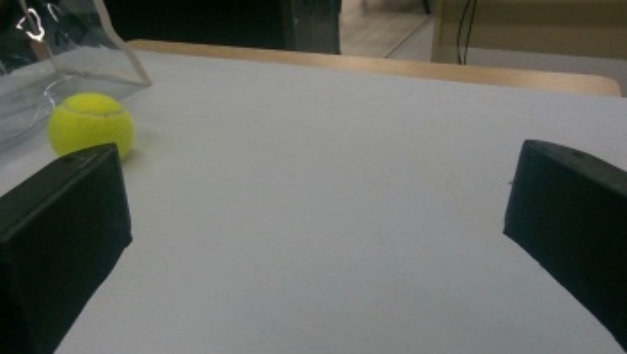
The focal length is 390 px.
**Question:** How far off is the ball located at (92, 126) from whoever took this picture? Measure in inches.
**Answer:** approximately 11.6 inches

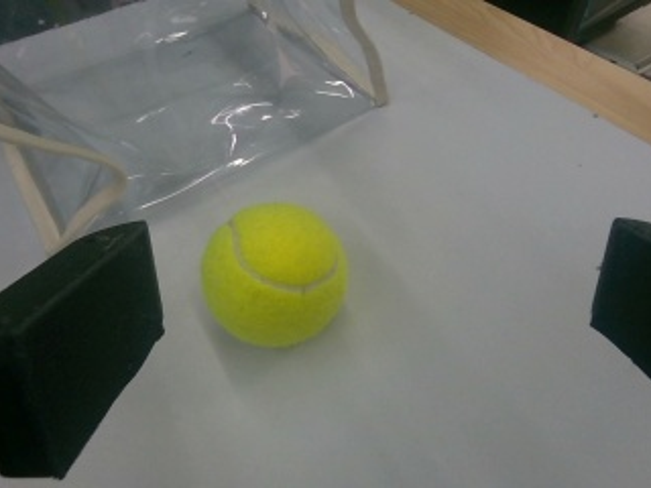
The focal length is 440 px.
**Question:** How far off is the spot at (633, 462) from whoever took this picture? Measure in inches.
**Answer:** approximately 6.9 inches

